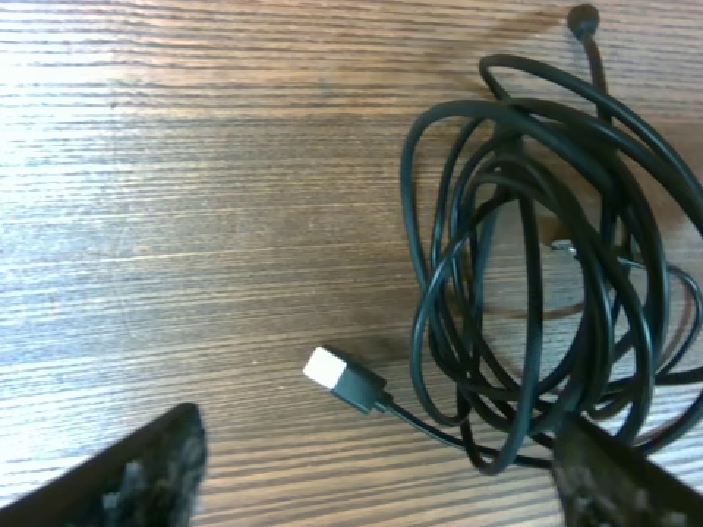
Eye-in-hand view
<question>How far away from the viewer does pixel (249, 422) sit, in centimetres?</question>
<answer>19 centimetres</answer>
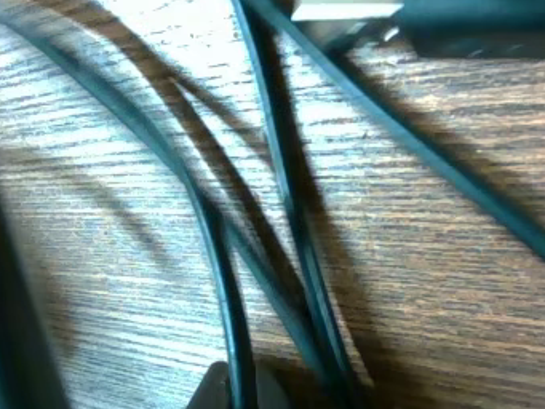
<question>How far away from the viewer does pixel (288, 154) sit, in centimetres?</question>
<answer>8 centimetres</answer>
